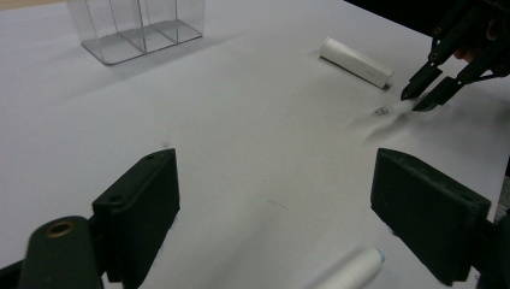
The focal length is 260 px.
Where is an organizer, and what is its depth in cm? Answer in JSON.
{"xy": [126, 28], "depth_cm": 24.7}
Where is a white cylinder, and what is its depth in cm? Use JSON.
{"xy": [356, 63], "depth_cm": 30.9}
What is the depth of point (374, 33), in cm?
42.5
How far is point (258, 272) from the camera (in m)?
0.15
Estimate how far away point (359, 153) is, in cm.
22.8
